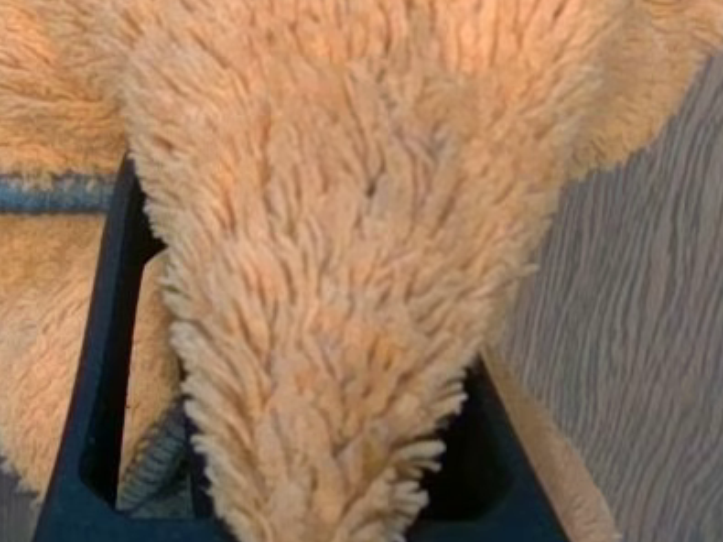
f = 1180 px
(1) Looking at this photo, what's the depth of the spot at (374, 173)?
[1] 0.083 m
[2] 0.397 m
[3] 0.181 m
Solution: 1
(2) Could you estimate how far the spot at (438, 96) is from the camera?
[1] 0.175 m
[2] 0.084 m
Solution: 2
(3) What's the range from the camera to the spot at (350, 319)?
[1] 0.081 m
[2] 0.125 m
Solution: 1
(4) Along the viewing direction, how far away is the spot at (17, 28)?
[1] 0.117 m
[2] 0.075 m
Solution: 1
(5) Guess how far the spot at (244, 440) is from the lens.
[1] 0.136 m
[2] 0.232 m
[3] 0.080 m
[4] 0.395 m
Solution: 3
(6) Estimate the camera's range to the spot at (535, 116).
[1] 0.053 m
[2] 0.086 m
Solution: 2
